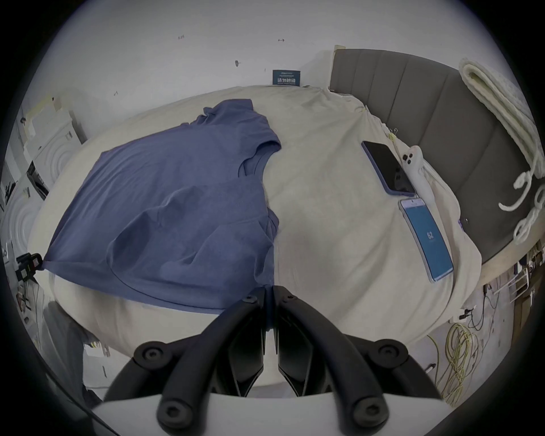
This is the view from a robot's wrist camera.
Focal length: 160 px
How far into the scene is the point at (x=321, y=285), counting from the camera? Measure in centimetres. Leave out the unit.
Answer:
16.4
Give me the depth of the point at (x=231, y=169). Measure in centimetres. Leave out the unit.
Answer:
26.0
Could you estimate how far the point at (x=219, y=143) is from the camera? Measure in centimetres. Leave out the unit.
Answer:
30.4
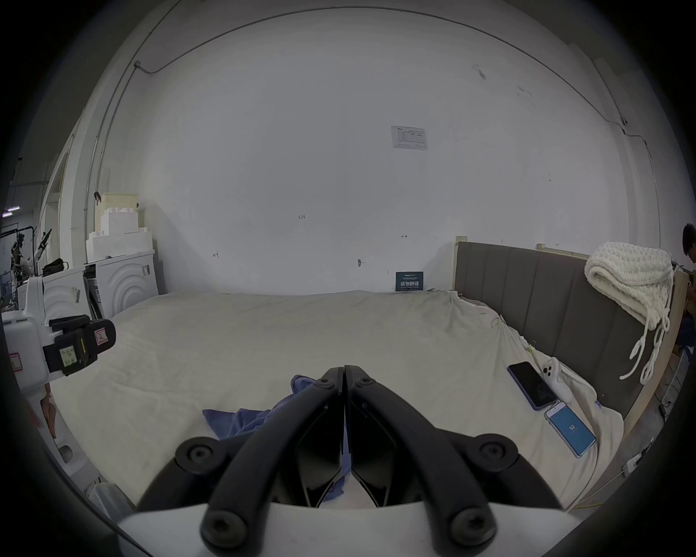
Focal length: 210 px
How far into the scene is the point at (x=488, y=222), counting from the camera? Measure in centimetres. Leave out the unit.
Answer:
113.6
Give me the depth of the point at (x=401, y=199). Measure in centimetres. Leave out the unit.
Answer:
114.0
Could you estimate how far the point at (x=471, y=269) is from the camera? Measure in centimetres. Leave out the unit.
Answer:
92.3
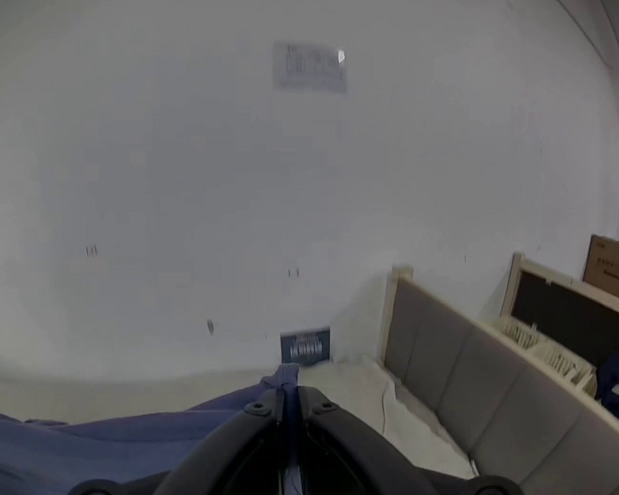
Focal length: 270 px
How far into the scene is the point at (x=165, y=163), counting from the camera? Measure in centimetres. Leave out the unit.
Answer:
64.4
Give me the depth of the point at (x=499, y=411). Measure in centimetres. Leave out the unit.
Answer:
38.0
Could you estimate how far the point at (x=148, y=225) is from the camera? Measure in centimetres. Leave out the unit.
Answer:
66.4
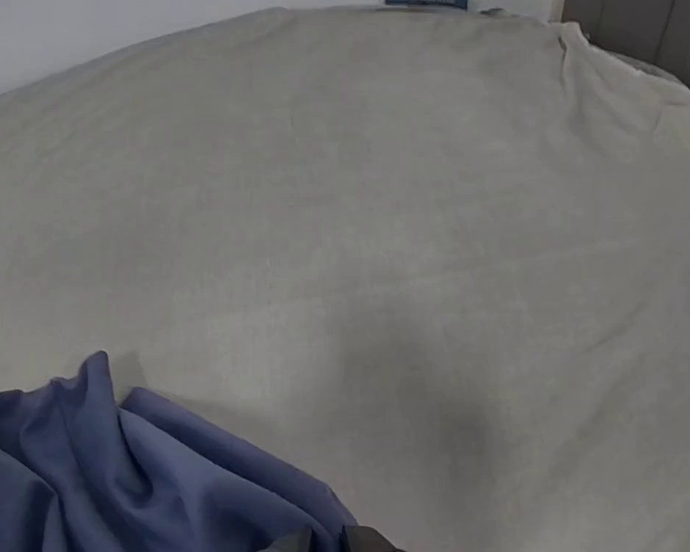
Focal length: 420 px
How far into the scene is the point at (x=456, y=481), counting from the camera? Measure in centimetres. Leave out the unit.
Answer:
16.1
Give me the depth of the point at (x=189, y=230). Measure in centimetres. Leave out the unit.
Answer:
26.8
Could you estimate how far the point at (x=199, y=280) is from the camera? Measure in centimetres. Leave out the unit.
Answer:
23.8
